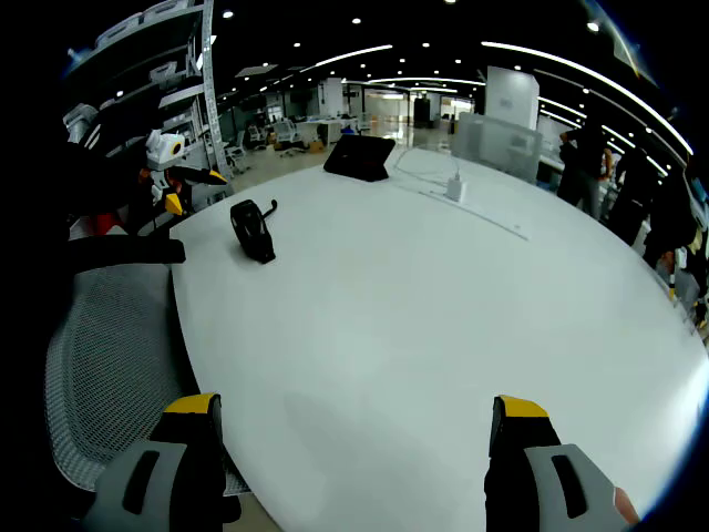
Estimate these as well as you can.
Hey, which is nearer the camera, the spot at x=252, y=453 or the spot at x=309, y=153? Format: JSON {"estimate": "spot at x=252, y=453"}
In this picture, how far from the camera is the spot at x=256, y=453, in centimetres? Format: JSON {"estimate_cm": 15.3}
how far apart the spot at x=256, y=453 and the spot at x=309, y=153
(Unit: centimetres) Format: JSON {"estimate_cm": 422.6}
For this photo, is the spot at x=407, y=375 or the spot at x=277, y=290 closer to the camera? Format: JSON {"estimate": "spot at x=407, y=375"}
